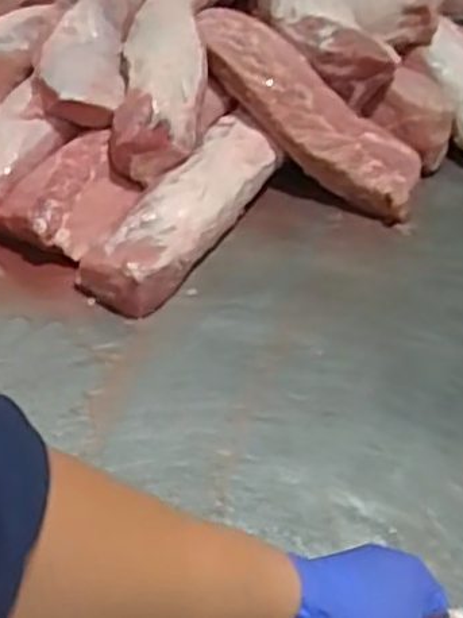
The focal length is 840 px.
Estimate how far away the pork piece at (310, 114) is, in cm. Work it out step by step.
Opposite edges: (196, 21), (409, 205)
Physical size ≈ 34.9 cm
Apparent size = √((409 - 196)² + (205 - 21)²) = 281 px
Depth = focal length × physical size / apparent size = 840 × 34.9 / 281 = 104.3 cm
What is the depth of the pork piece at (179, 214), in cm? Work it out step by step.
Opposite edges: (263, 132), (100, 302)
Physical size ≈ 26.3 cm
Apparent size = √((263 - 100)² + (302 - 132)²) = 236 px
Depth = focal length × physical size / apparent size = 840 × 26.3 / 236 = 93.6 cm
